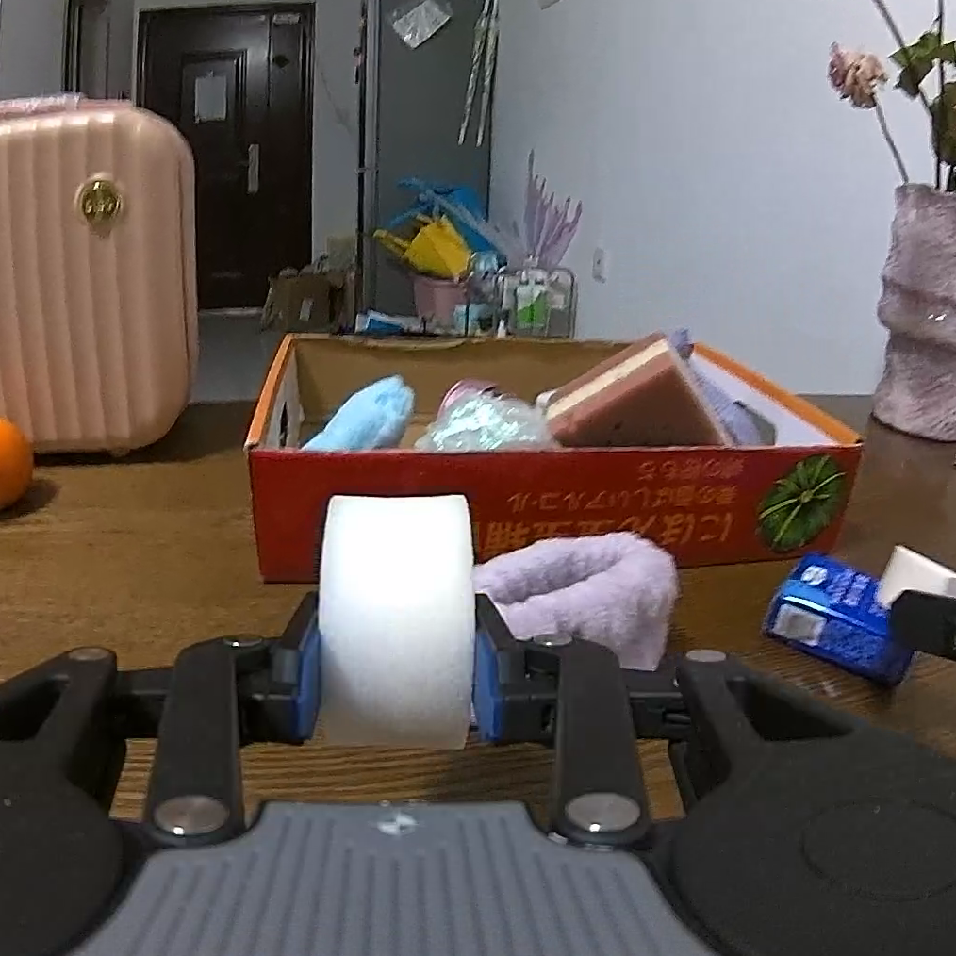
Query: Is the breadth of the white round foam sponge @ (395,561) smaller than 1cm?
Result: No
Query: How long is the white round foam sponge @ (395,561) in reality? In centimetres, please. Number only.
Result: 5.1
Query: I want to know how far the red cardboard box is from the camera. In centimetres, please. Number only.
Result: 32.9
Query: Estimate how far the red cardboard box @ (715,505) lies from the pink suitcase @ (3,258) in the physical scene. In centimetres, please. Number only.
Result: 44.1
